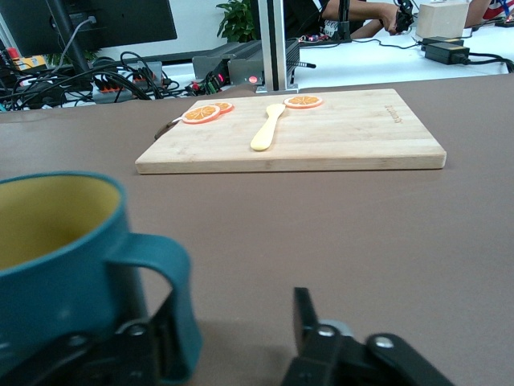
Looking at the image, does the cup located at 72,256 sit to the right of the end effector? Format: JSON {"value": false}
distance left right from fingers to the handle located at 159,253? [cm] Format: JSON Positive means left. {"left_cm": 2.7}
